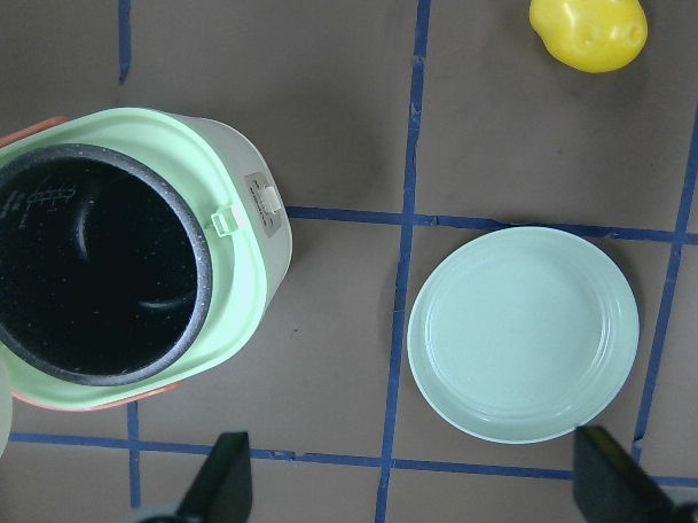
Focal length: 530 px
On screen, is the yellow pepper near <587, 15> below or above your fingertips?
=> Above.
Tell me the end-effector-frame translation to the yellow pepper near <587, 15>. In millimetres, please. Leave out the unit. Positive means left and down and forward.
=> -148, -207, 248
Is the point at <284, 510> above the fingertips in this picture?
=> No.
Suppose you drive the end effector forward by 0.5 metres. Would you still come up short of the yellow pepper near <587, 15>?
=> No.
